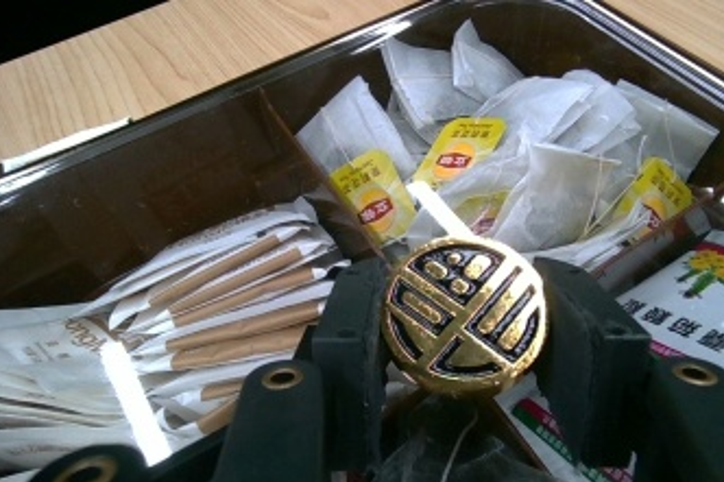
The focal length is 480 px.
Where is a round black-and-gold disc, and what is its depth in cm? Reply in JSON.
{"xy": [465, 317], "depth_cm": 8.7}
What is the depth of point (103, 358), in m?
0.131
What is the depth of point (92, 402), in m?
0.117
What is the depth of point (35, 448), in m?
0.111
